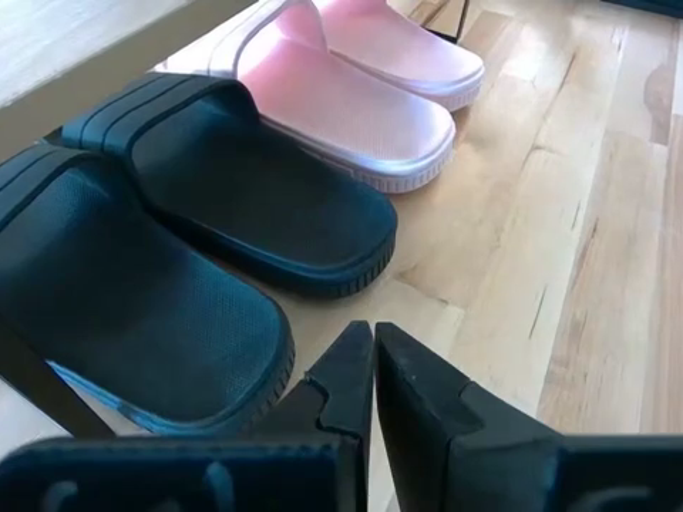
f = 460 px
Depth reading at the spot at pixel column 411, row 110? (Unit: centimetres) Answer in JSON.
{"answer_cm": 32.0}
Depth reading at the spot at pixel column 121, row 337? (Unit: centimetres) Answer in JSON.
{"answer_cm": 20.8}
Depth reading at the spot at pixel column 325, row 201? (Unit: centimetres) Answer in JSON.
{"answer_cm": 26.0}
